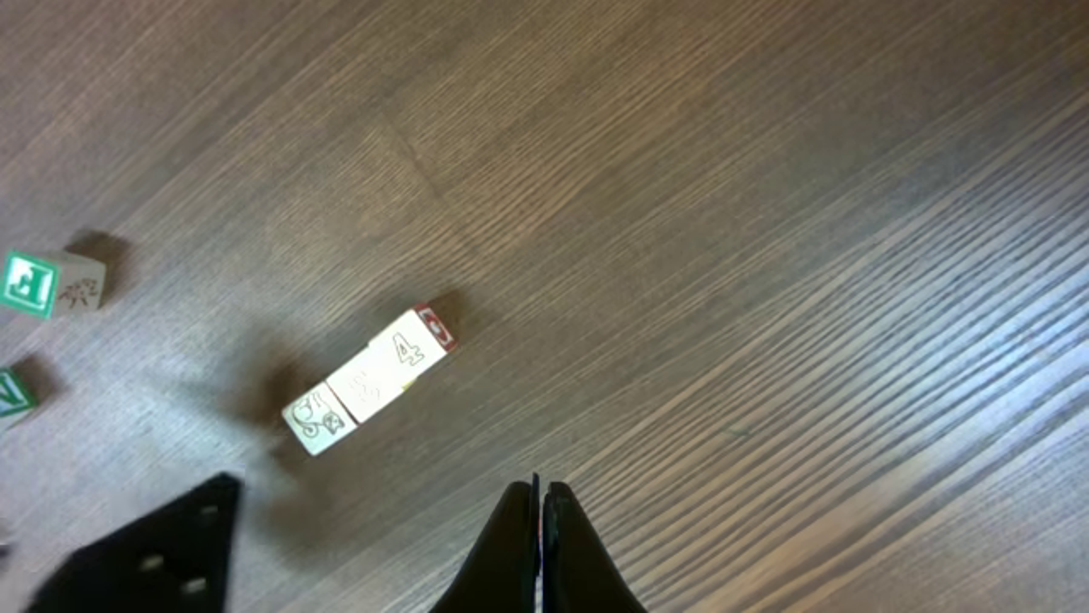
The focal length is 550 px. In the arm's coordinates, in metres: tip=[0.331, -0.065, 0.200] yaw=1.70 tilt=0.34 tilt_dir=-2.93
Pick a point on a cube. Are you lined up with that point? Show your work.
Cube: at (55, 280)
Where the gripper would land: (552, 334)
Gap right in the image ~ -0.260 m
Gap up in the image ~ 0.029 m
Image right, in the arm's axes = (cos(yaw), sin(yaw)) = (cos(1.70), sin(1.70)) = (-0.129, 0.992)
Image up, in the arm's axes = (-sin(yaw), cos(yaw)) = (-0.992, -0.129)
Move = gap right * image right + gap up * image up = -0.260 * (-0.129, 0.992) + 0.029 * (-0.992, -0.129) = (0.005, -0.262) m
Goal = tip + move = (0.331, -0.065) + (0.005, -0.262) = (0.336, -0.327) m
Length of the move = sqrt(0.005**2 + (-0.262)**2) = 0.262 m
Lined up (within 0.02 m)? 0.262 >= 0.02, so no
